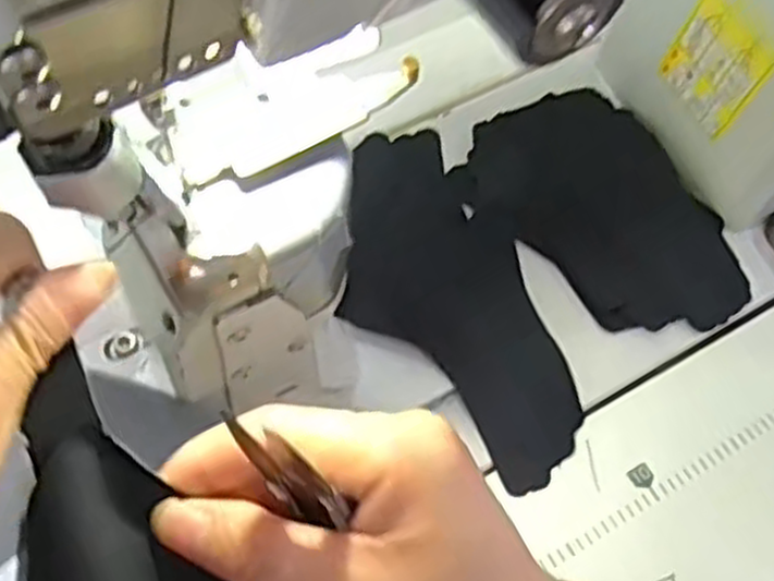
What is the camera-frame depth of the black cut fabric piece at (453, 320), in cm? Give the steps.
Opposite edges: (353, 150), (571, 454)
Real span across the view ≈ 18.3 cm
Span in the image = √((571 − 353)² + (454 − 150)²) = 374 px
Focal length ≈ 860 px
Depth = focal length × real span / span in the image = 860 × 18.3 / 374 = 42.1 cm
